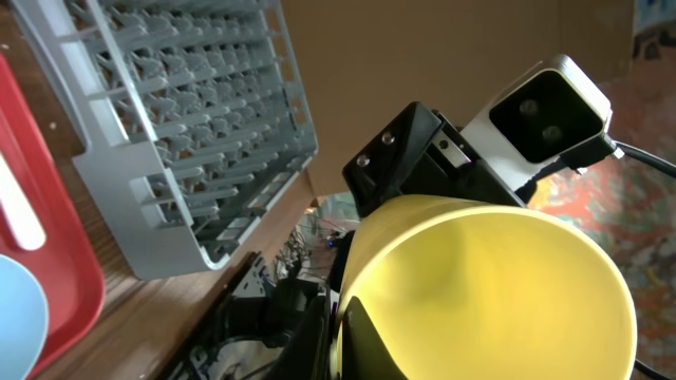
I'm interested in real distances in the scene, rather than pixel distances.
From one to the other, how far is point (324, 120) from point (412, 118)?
0.76m

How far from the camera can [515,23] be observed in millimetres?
755

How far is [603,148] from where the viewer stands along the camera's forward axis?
0.566 feet

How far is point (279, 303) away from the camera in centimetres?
48.2

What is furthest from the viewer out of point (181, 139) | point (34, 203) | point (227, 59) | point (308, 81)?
point (308, 81)

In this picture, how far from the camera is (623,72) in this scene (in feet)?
2.45

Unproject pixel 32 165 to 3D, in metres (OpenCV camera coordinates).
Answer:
(-0.280, -0.024, 0.310)

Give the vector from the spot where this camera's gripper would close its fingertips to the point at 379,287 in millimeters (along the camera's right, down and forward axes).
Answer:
(19, 9, 55)

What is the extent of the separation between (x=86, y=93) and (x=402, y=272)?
0.34m

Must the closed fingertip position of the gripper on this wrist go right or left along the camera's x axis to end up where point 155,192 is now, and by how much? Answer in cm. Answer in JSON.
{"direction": "left", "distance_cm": 19.4}

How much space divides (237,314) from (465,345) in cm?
45.0

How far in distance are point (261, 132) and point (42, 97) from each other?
340 millimetres

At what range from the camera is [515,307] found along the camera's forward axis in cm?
12.4

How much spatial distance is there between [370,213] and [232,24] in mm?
607

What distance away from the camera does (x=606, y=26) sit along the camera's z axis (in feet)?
2.36

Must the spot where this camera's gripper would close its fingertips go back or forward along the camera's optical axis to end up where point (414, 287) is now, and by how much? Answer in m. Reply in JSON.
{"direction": "forward", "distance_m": 0.056}

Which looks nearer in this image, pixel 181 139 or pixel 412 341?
pixel 412 341

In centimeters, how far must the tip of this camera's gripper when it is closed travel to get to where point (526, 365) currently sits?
7.0

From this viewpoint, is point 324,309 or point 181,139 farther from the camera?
point 181,139

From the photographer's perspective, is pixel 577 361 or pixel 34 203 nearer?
pixel 577 361

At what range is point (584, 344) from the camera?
9.8 centimetres

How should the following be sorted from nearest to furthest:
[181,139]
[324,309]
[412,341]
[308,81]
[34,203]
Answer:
[324,309] < [412,341] < [34,203] < [181,139] < [308,81]

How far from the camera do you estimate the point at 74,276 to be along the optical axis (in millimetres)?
335

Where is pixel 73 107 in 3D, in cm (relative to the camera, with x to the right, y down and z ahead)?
(-25.5, -8.1, 32.5)

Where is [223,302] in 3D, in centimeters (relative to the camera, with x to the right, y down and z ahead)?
(-17.6, 17.0, 52.1)

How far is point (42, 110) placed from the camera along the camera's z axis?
0.33 meters

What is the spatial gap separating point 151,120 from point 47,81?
0.12 m
